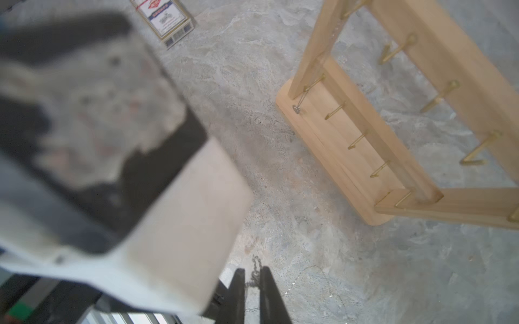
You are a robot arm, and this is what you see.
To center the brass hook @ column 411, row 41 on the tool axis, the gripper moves 0.109 meters to the right and 0.107 meters up.
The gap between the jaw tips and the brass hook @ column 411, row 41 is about 0.176 meters.
